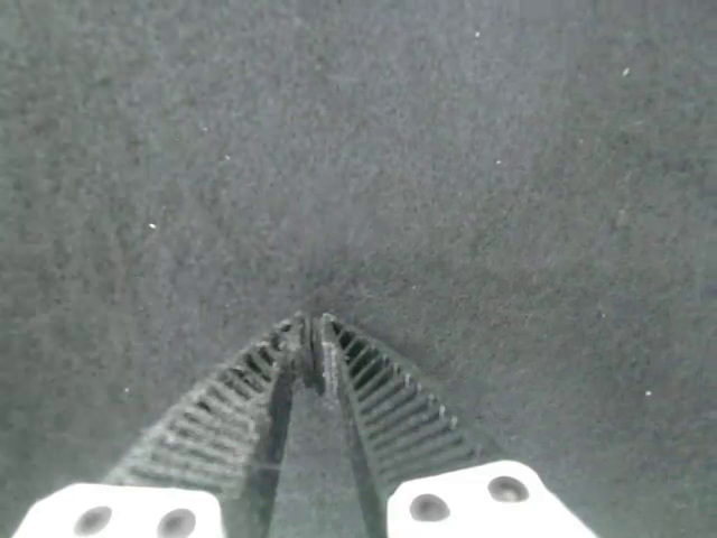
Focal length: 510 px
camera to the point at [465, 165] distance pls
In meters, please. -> 0.143 meters
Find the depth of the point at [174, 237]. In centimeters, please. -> 14.7 centimeters
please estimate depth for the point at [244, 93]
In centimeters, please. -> 14.0 centimeters
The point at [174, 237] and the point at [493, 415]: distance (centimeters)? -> 11.0 centimeters
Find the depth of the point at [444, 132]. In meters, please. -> 0.142 meters
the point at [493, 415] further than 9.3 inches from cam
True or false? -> false
